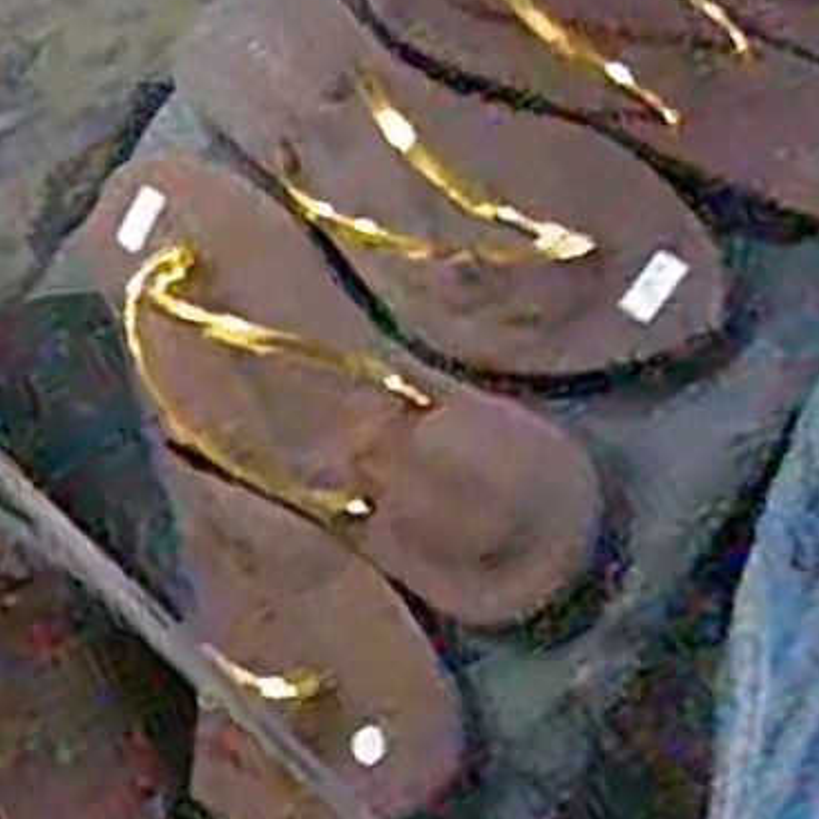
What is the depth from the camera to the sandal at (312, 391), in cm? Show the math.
Opposite edges: (92, 210), (571, 591)
True size across the view ≈ 22.1 cm
Size in pixels = √((571 − 92)² + (591 − 210)²) = 612 px
Focal length ≈ 1640 px
Depth = focal length × true size / size in pixels = 1640 × 22.1 / 612 = 59.2 cm
